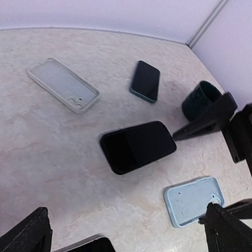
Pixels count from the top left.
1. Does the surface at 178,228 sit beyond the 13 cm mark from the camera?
yes
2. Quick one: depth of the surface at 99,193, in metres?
0.267 m
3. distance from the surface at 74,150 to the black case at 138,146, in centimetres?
11.5 cm
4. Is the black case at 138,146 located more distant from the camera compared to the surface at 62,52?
no
